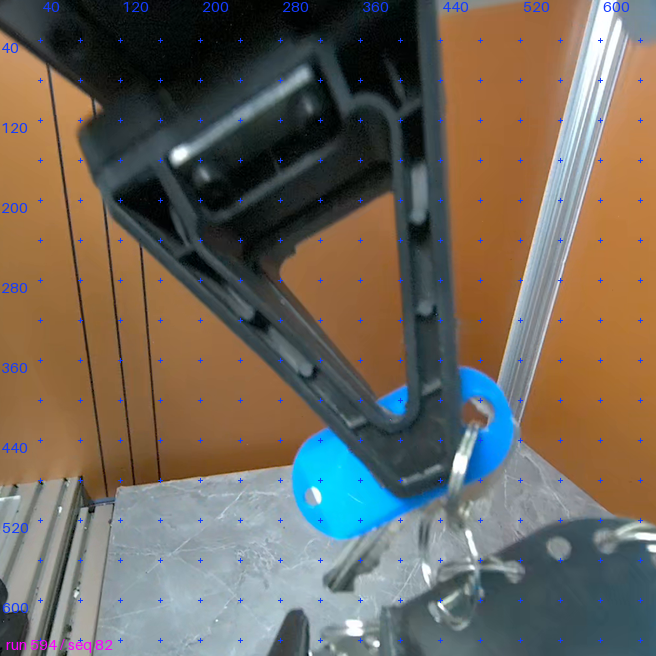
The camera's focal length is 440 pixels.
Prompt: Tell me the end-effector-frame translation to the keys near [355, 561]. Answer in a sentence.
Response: To touch the keys near [355, 561], the robot must shift its gripper 0.2 inches to the right, 0.3 inches up and 0.4 inches forward.

